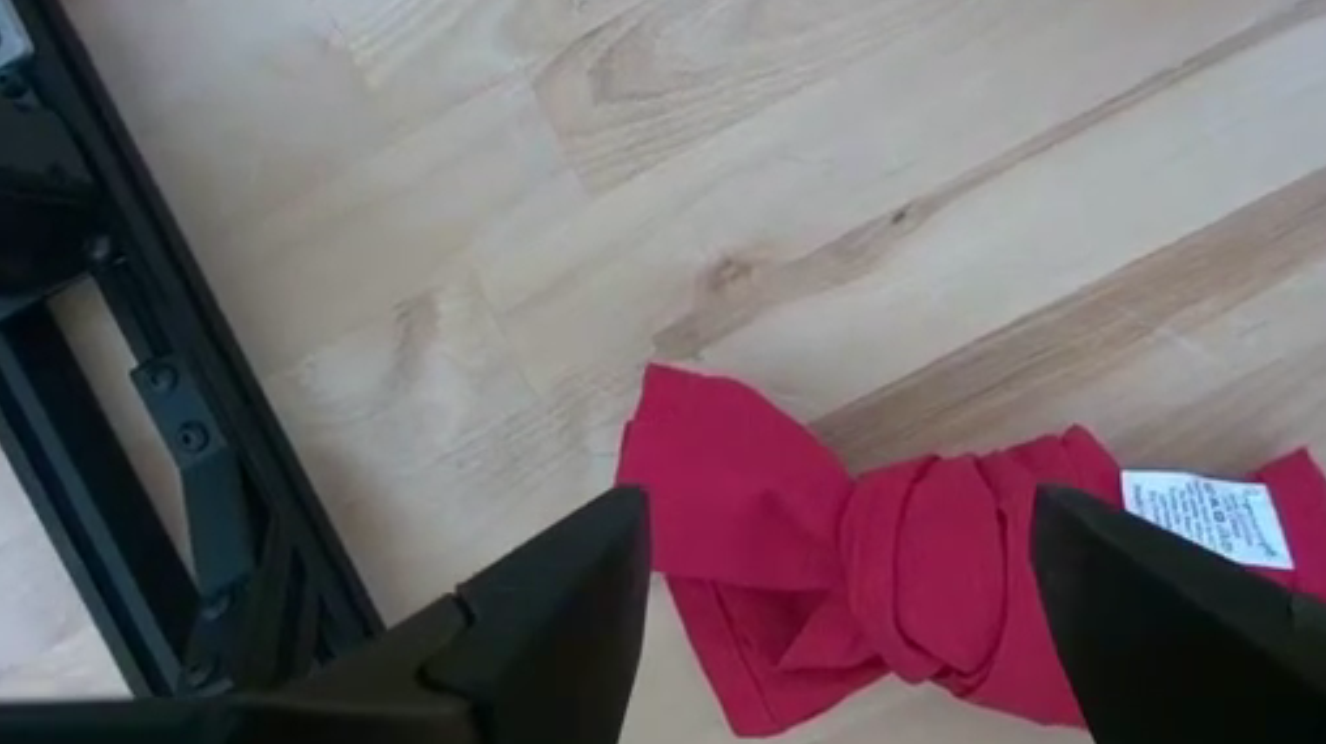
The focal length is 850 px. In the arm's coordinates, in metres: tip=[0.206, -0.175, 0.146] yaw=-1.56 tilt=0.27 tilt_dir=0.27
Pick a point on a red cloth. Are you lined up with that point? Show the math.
Red cloth: at (849, 580)
Going straight down, the gripper lands at: (841, 395)
Gap right in the image ≈ 0.003 m
Gap up in the image ≈ -0.045 m
Image right, in the arm's axes = (cos(yaw), sin(yaw)) = (cos(-1.56), sin(-1.56)) = (0.011, -1.000)
Image up, in the arm's axes = (-sin(yaw), cos(yaw)) = (1.000, 0.011)
Move = gap right × image right + gap up × image up = 0.003 × (0.011, -1.000) + (-0.045) × (1.000, 0.011) = (-0.045, -0.003) m
Goal = tip + move = (0.206, -0.175) + (-0.045, -0.003) = (0.161, -0.178) m
Distance to move = √((-0.045)² + (-0.003)²) = 0.045 m
Lined up (within 0.02 m)? 0.045 ≥ 0.02, so no
